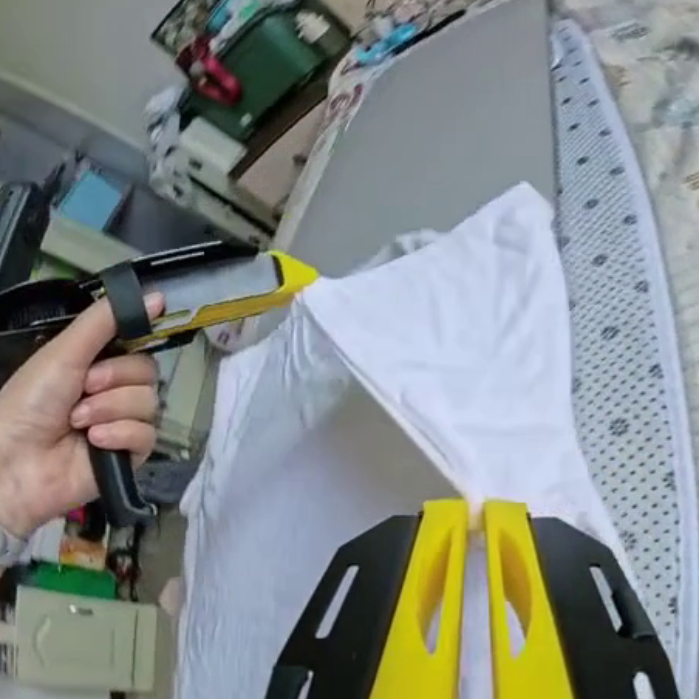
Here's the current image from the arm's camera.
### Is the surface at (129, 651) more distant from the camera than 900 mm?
Yep

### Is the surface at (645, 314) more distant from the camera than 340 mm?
Nope

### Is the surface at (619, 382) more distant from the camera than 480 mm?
Nope

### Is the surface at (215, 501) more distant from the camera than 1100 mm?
Nope

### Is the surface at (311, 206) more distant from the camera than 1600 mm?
Nope

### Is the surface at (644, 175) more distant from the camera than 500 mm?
Nope

